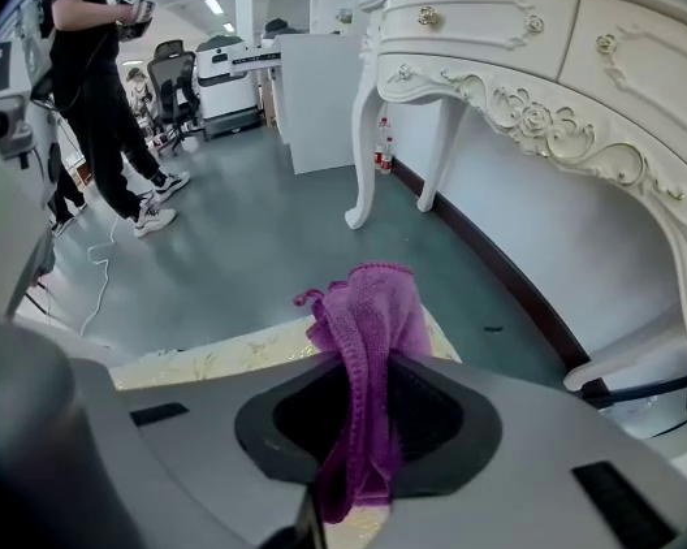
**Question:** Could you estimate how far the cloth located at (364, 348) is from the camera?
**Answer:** Approximately 4.0 inches

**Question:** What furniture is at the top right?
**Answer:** Table

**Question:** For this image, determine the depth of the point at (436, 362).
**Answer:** Approximately 3.4 inches

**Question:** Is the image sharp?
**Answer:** No, it looks somewhat soft and hazy.

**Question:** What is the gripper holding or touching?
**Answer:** A purple cloth

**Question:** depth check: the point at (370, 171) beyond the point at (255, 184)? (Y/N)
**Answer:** N

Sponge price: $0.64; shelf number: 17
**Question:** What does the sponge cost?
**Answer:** The sponge costs $0.64.

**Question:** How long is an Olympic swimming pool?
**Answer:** An Olympic swimming pool is 50 metres long.

